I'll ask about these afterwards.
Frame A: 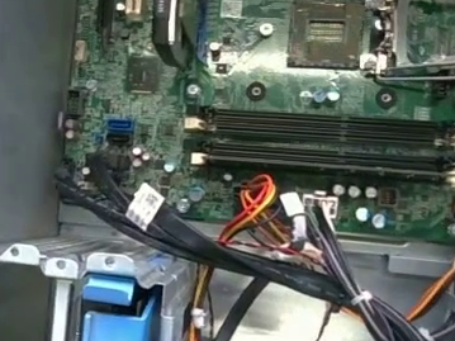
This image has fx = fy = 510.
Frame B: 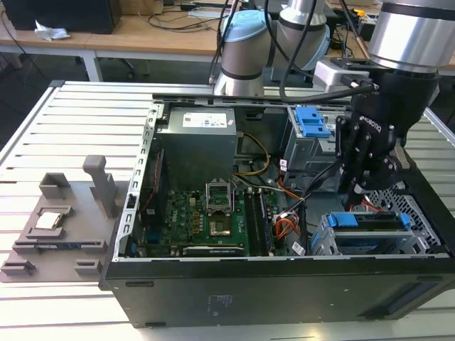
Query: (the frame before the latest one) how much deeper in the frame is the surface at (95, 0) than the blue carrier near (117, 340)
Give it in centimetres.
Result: About 15.4 centimetres.
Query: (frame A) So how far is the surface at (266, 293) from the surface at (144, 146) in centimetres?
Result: About 12.1 centimetres.
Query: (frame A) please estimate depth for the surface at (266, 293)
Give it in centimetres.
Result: About 32.3 centimetres.
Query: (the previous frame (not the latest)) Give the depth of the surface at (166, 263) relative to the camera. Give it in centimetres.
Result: About 22.1 centimetres.
